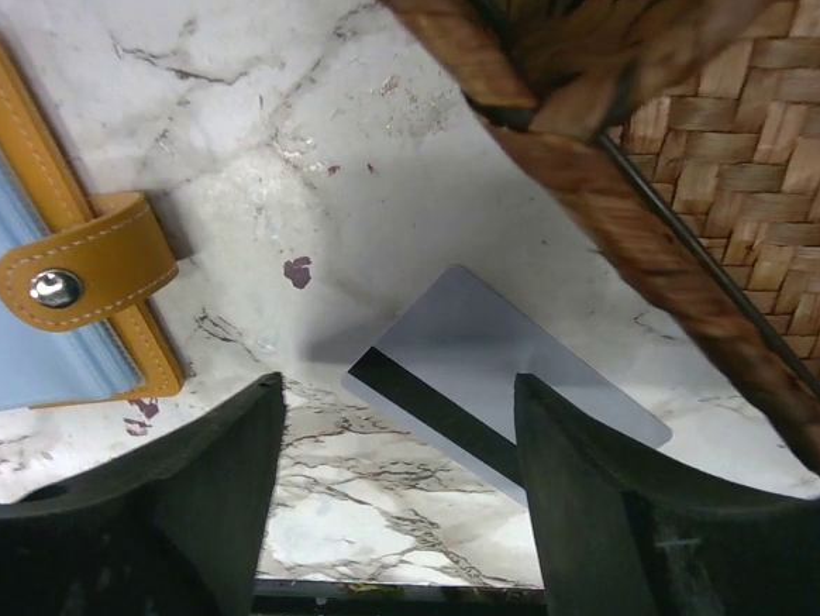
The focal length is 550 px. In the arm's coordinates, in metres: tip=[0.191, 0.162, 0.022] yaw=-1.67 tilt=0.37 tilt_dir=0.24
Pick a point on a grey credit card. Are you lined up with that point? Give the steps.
Grey credit card: pixel (438, 375)
Going straight down, the gripper lands at: (405, 364)
Gap right in the picture ~ 0.009 m
Gap up in the picture ~ -0.004 m
Picture right, in the arm's axes = (cos(yaw), sin(yaw)) = (cos(-1.67), sin(-1.67)) = (-0.099, -0.995)
Picture up, in the arm's axes = (-sin(yaw), cos(yaw)) = (0.995, -0.099)
Move = gap right * picture right + gap up * picture up = 0.009 * (-0.099, -0.995) + (-0.004) * (0.995, -0.099) = (-0.005, -0.009) m
Goal = tip + move = (0.191, 0.162) + (-0.005, -0.009) = (0.186, 0.153) m
Length of the move = sqrt((-0.005)**2 + (-0.009)**2) = 0.010 m
Lined up (within 0.02 m)? 0.010 < 0.02, so yes
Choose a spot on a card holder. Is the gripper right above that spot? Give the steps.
Card holder: pixel (103, 241)
Going straight down, the gripper lands at: (405, 364)
Gap right in the picture ~ -0.064 m
Gap up in the picture ~ 0.045 m
Picture right, in the arm's axes = (cos(yaw), sin(yaw)) = (cos(-1.67), sin(-1.67)) = (-0.099, -0.995)
Picture up, in the arm's axes = (-sin(yaw), cos(yaw)) = (0.995, -0.099)
Move = gap right * picture right + gap up * picture up = -0.064 * (-0.099, -0.995) + 0.045 * (0.995, -0.099) = (0.051, 0.059) m
Goal = tip + move = (0.191, 0.162) + (0.051, 0.059) = (0.242, 0.221) m
Length of the move = sqrt(0.051**2 + 0.059**2) = 0.078 m
Lined up (within 0.02 m)? 0.078 >= 0.02, so no
